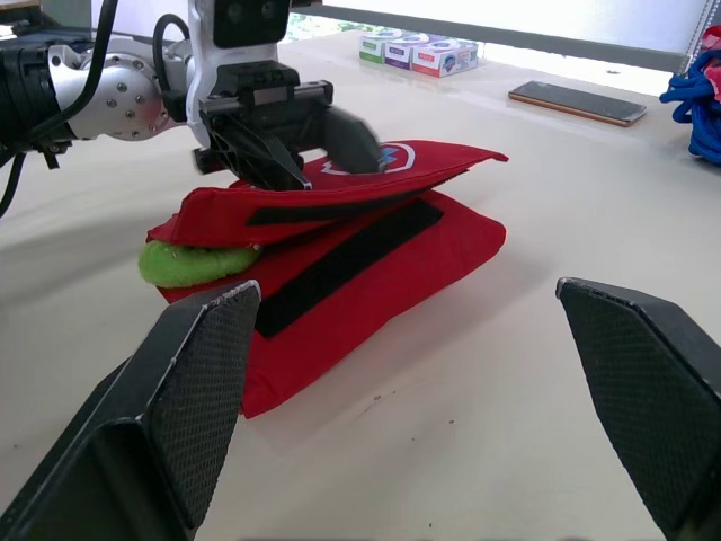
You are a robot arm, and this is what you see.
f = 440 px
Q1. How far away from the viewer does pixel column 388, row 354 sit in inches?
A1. I'd say 9.6 in.

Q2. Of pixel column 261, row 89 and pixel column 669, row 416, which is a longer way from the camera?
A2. Pixel column 261, row 89 is further.

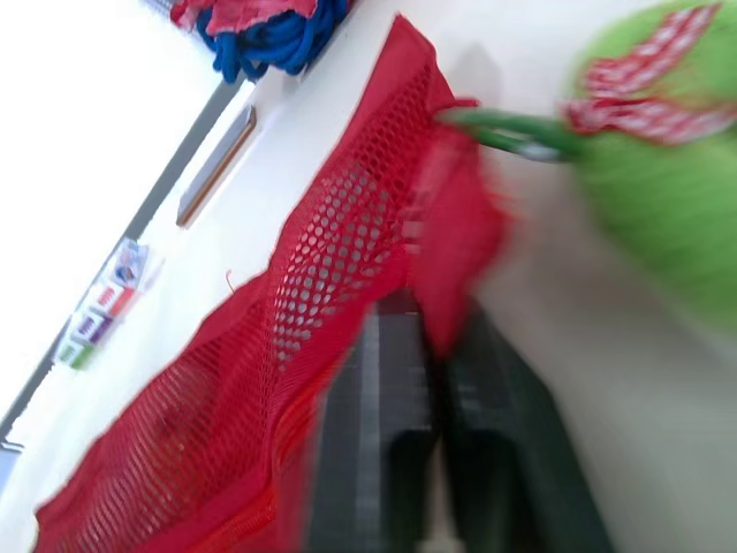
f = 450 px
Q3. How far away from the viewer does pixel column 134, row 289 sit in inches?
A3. I'd say 22.8 in.

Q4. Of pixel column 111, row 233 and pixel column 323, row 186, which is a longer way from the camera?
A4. Pixel column 111, row 233 is further.

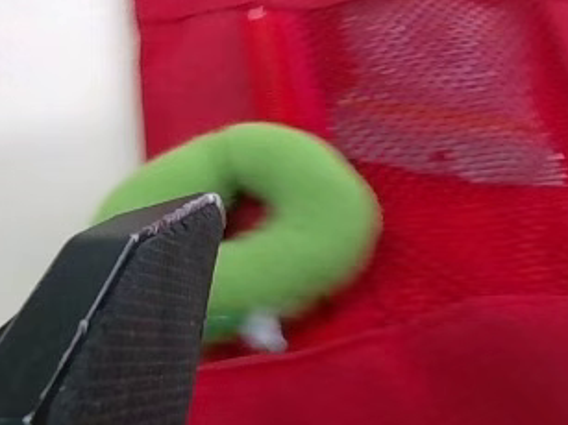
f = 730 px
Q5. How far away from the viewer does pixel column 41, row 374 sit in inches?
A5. I'd say 2.5 in.

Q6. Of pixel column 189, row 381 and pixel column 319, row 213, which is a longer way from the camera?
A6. Pixel column 319, row 213 is further.

